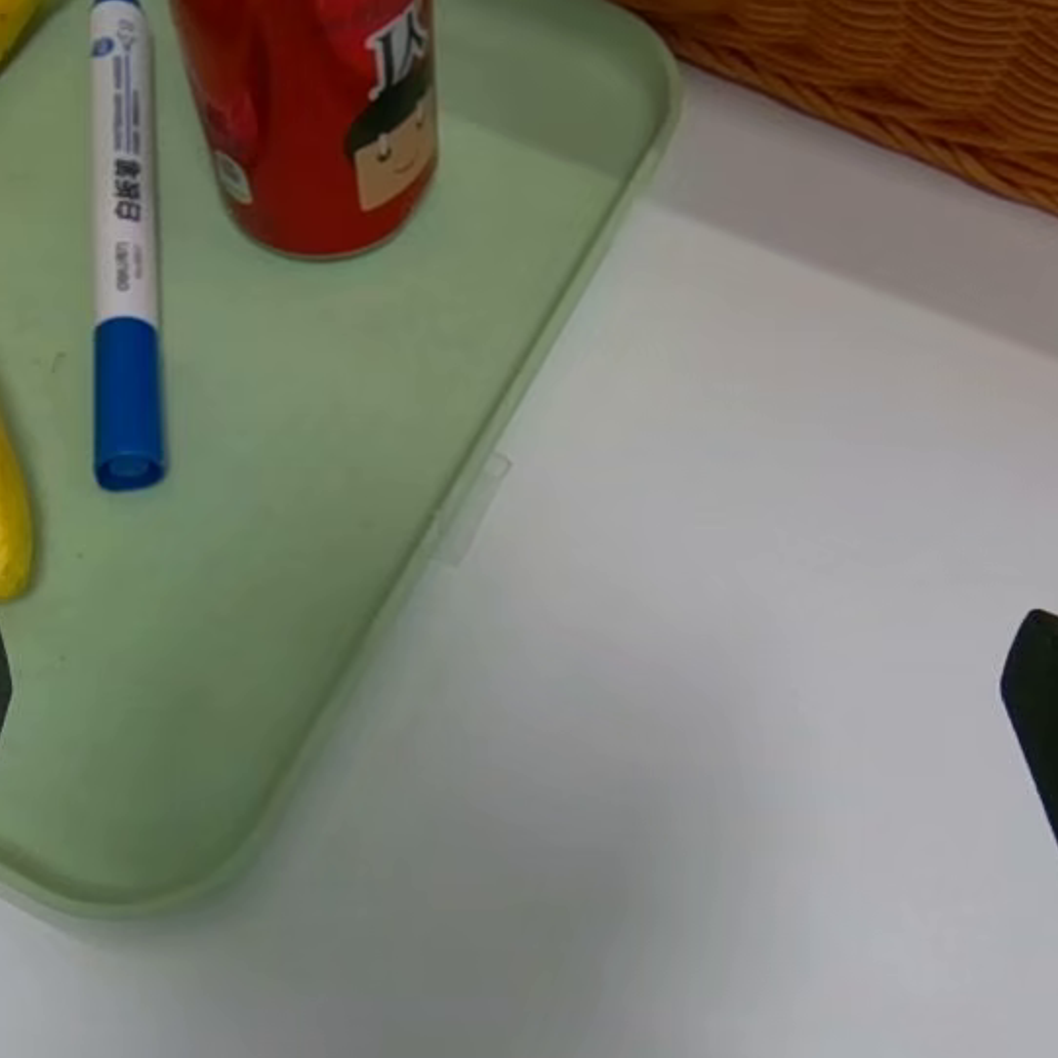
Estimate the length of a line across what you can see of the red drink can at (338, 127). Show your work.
Physical size ~ 5.3 cm
Edges: (203, 127), (436, 127)
Size in pixels = 436 - 203 = 233 px
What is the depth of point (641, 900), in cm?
26.1
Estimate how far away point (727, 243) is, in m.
0.318
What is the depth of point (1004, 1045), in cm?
24.9
